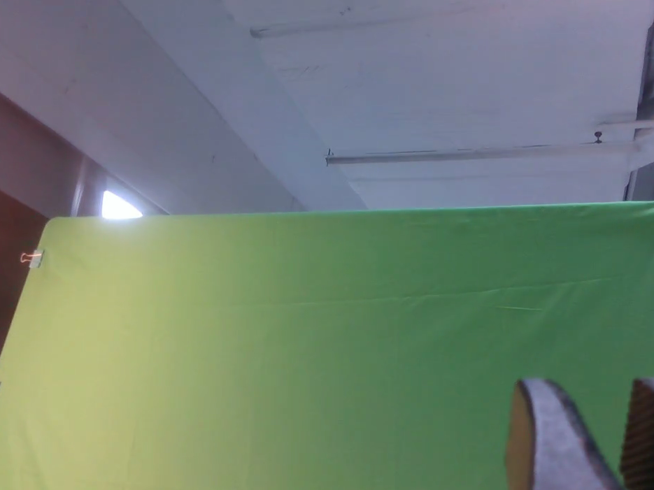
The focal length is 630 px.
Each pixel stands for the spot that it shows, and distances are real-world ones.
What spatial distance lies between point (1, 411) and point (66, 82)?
5.541 ft

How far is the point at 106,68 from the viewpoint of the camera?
252.5 cm

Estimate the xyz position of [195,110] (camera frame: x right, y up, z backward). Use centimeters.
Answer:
(-61.3, 62.9, -303.6)

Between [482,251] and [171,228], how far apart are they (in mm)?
512

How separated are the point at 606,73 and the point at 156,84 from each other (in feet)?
5.976

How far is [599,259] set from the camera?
2.621ft

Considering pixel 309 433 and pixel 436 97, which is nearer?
pixel 309 433

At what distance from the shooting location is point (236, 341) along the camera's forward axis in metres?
0.917

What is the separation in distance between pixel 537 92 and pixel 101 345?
6.771 ft

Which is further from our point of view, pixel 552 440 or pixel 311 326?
pixel 311 326

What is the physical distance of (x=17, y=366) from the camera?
3.308 ft

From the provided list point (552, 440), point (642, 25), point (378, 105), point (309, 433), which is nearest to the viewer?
point (552, 440)

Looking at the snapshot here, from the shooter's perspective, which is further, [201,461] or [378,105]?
[378,105]

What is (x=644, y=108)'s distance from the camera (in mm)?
2539

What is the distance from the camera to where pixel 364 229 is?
0.950 m

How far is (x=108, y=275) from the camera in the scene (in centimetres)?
104.9

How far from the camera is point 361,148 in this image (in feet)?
10.338

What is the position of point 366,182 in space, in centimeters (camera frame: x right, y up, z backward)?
(21.7, 34.3, -344.6)

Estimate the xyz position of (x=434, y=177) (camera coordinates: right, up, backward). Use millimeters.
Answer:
(562, 351, -3283)

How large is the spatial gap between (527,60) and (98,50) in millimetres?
1607

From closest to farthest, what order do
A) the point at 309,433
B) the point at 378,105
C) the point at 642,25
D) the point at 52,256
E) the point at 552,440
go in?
1. the point at 552,440
2. the point at 309,433
3. the point at 52,256
4. the point at 642,25
5. the point at 378,105

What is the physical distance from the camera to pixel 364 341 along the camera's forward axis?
85.1 centimetres

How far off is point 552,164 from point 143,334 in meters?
2.459
